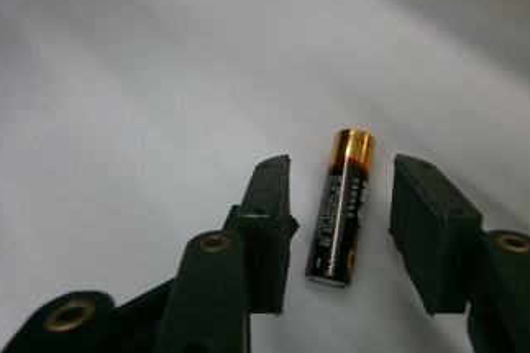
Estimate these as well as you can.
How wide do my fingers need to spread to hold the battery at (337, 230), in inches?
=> 0.5 inches or so.
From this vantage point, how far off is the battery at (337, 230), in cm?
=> About 10.0 centimetres from the camera.
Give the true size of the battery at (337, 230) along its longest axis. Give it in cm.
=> Estimated 4.5 centimetres.
